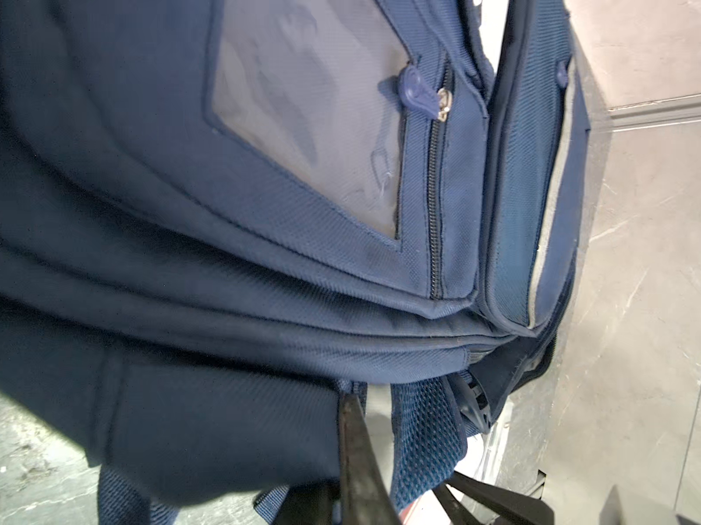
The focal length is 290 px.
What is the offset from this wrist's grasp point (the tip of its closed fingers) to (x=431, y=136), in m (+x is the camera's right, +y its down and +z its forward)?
(0.043, -0.104, 0.044)

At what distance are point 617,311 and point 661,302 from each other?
6.4cm

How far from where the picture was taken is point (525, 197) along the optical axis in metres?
0.194

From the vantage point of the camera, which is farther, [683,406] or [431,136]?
[683,406]

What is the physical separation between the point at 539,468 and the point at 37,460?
2.651 feet

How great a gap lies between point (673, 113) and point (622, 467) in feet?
2.090

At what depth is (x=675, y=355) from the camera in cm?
55.8

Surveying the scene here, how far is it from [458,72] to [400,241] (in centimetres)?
8.9

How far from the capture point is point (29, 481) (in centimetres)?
12.7

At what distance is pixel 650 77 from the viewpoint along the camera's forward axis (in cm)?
51.8

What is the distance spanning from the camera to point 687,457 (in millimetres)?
541

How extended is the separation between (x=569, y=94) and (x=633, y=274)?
570 mm

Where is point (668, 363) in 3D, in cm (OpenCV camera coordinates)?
(57.5, 17.1, 56.3)

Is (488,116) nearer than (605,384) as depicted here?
Yes

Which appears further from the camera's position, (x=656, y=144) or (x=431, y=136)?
(x=656, y=144)

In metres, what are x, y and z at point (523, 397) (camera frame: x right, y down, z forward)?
(0.289, 0.211, 0.515)

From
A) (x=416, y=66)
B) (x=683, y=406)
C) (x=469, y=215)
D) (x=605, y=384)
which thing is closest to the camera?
(x=416, y=66)

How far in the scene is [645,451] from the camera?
22.65 inches

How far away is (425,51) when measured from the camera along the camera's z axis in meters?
0.134

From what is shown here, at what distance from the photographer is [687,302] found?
554 mm

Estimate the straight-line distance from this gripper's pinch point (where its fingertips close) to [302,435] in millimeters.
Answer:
22

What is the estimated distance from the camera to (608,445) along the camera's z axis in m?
0.609

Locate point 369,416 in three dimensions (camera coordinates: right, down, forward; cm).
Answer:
(0.7, 5.9, 12.4)

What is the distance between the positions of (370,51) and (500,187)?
98 millimetres

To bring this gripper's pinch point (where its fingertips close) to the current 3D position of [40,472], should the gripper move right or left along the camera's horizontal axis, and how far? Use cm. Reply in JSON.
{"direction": "left", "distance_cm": 13.4}

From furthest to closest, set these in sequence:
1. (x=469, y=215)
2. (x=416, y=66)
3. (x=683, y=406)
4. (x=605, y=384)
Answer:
(x=605, y=384), (x=683, y=406), (x=469, y=215), (x=416, y=66)

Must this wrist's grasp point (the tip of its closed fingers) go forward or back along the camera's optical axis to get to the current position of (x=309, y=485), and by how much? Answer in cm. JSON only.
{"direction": "back", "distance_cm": 2.8}
